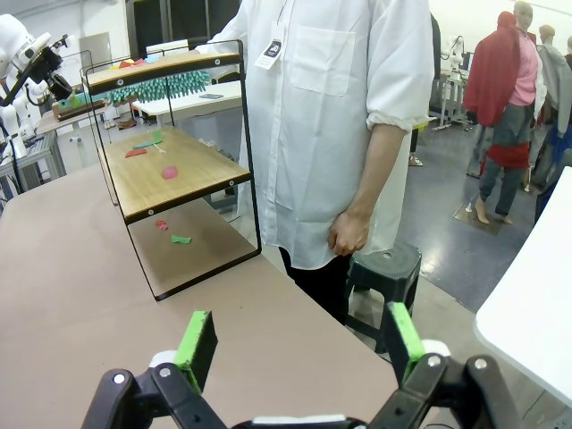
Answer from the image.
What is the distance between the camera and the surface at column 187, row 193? 0.45 metres, roughly.
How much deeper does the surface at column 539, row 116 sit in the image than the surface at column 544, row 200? by 0.51 metres
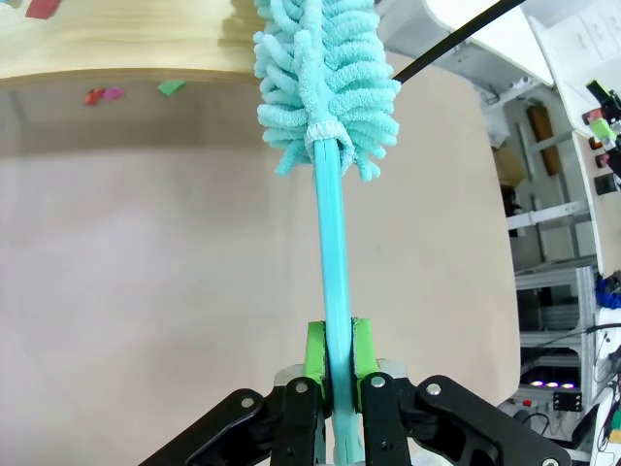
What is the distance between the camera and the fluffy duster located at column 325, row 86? 0.13 metres, roughly.
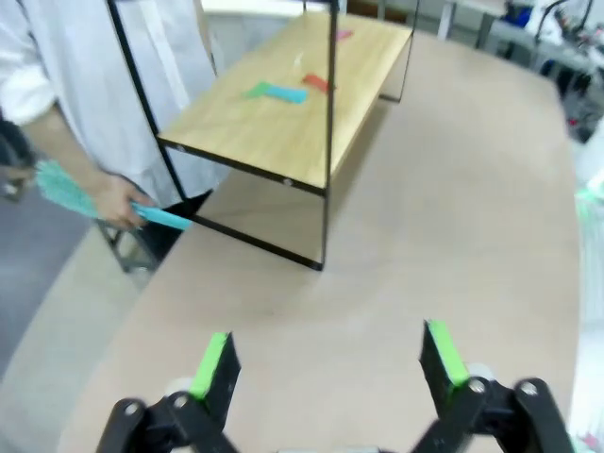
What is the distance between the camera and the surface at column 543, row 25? 1.29 metres, roughly.
